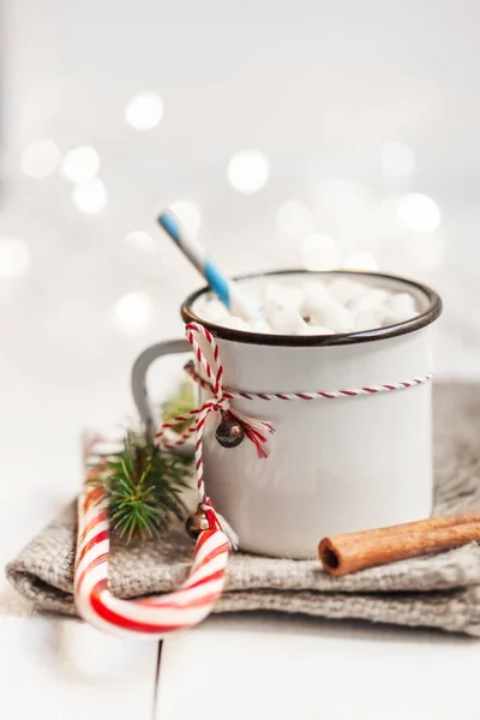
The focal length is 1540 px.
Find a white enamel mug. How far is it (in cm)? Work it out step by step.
Location: (319, 433)
Edges: (235, 529), (430, 289)
Apparent span = √((430 - 235)² + (529 - 289)²) = 309 px
Physical span ≈ 9.8 cm
Depth = focal length · physical span / apparent span = 1540 · 9.8 / 309 = 48.8 cm
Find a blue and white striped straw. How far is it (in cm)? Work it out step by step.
Location: (208, 268)
Edges: (161, 214), (251, 319)
Apparent span = √((251 - 161)² + (319 - 214)²) = 138 px
Physical span ≈ 4.7 cm
Depth = focal length · physical span / apparent span = 1540 · 4.7 / 138 = 52.4 cm
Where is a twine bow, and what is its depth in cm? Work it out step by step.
Location: (202, 414)
Edges: (202, 325), (233, 546)
Apparent span = √((233 - 202)² + (546 - 325)²) = 223 px
Physical span ≈ 7.2 cm
Depth = focal length · physical span / apparent span = 1540 · 7.2 / 223 = 49.7 cm
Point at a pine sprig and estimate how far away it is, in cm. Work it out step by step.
Location: (143, 487)
Edges: (142, 537), (143, 437)
Apparent span = √((143 - 142)² + (537 - 437)²) = 100 px
Physical span ≈ 3.4 cm
Depth = focal length · physical span / apparent span = 1540 · 3.4 / 100 = 52.4 cm
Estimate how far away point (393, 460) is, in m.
0.493
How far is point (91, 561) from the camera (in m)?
0.480
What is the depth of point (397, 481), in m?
0.496
